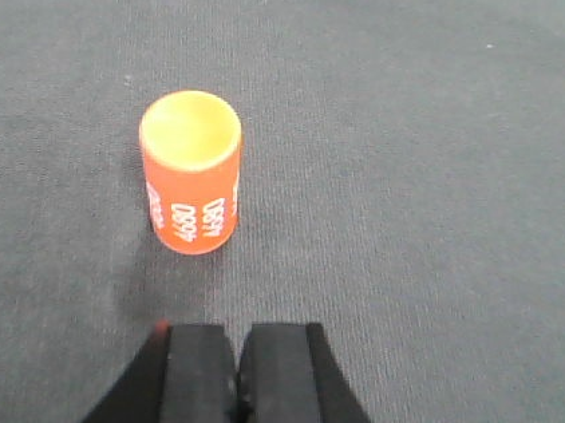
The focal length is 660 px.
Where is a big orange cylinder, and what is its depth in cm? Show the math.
Pixel: (189, 129)
Edges: (145, 172), (238, 172)
Size in the image = 238 - 145 = 93 px
Actual size ≈ 4.2 cm
Depth = focal length * actual size / size in the image = 660 * 4.2 / 93 = 29.8 cm
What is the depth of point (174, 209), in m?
0.31
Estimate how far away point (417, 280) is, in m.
0.34
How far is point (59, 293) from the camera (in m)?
0.33
